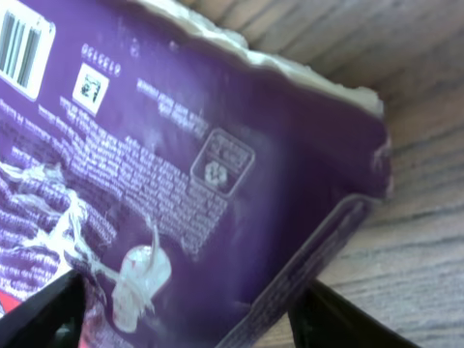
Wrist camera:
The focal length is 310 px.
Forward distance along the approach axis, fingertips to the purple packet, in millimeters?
7 mm
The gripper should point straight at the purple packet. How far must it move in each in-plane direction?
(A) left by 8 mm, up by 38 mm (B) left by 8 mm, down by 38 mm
A
